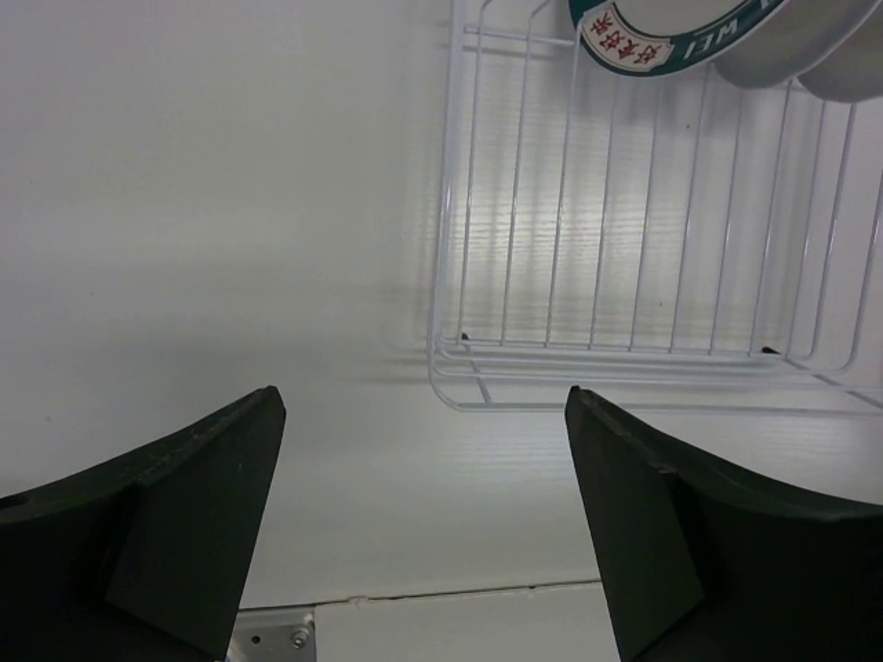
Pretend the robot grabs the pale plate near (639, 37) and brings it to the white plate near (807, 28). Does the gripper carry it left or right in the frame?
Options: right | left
right

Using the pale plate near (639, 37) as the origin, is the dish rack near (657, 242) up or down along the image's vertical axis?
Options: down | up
down

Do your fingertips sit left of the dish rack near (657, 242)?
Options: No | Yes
Yes

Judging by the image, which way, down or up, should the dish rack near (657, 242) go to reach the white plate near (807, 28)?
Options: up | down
up

